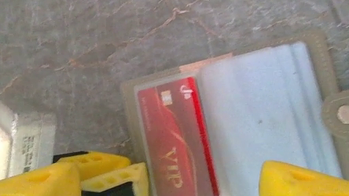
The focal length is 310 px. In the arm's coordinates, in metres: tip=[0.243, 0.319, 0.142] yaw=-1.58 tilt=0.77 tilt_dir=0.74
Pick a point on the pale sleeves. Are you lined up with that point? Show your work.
Pale sleeves: pixel (259, 110)
Going straight down, the gripper lands at: (277, 127)
Error right in the picture ≈ -0.010 m
Error up in the picture ≈ 0.012 m
Picture right, in the arm's axes = (cos(yaw), sin(yaw)) = (cos(-1.58), sin(-1.58)) = (-0.009, -1.000)
Picture up, in the arm's axes = (-sin(yaw), cos(yaw)) = (1.000, -0.009)
Move = error right * picture right + error up * picture up = -0.010 * (-0.009, -1.000) + 0.012 * (1.000, -0.009) = (0.012, 0.010) m
Target = tip + move = (0.243, 0.319) + (0.012, 0.010) = (0.255, 0.329) m
Distance to move = sqrt(0.012^2 + 0.010^2) = 0.016 m
Lined up (within 0.02 m)? 0.016 < 0.02, so yes
